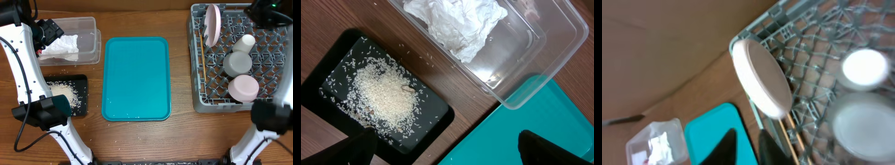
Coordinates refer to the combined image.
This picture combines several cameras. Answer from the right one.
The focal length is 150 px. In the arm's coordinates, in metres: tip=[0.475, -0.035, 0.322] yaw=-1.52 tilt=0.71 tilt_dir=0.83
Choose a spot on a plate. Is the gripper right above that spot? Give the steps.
Plate: pixel (761, 78)
Going straight down, the gripper lands at: (813, 102)
Gap right in the picture ≈ -0.059 m
Gap up in the picture ≈ 0.049 m
Picture right, in the arm's axes = (cos(yaw), sin(yaw)) = (cos(-1.52), sin(-1.52)) = (0.051, -0.999)
Picture up, in the arm's axes = (-sin(yaw), cos(yaw)) = (0.999, 0.051)
Move = gap right × picture right + gap up × picture up = -0.059 × (0.051, -0.999) + 0.049 × (0.999, 0.051) = (0.046, 0.061) m
Goal = tip + move = (0.475, -0.035) + (0.046, 0.061) = (0.521, 0.026) m
Length of the move = √(0.046² + 0.061²) = 0.076 m
Lined up (within 0.02 m)? 0.076 ≥ 0.02, so no
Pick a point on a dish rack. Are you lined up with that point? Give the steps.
Dish rack: pixel (808, 41)
Going straight down, the gripper lands at: (813, 102)
Gap right in the picture ≈ -0.009 m
Gap up in the picture ≈ 0.156 m
Picture right, in the arm's axes = (cos(yaw), sin(yaw)) = (cos(-1.52), sin(-1.52)) = (0.051, -0.999)
Picture up, in the arm's axes = (-sin(yaw), cos(yaw)) = (0.999, 0.051)
Move = gap right × picture right + gap up × picture up = -0.009 × (0.051, -0.999) + 0.156 × (0.999, 0.051) = (0.155, 0.017) m
Goal = tip + move = (0.475, -0.035) + (0.155, 0.017) = (0.630, -0.018) m
Length of the move = √(0.155² + 0.017²) = 0.156 m
Lined up (within 0.02 m)? 0.156 ≥ 0.02, so no
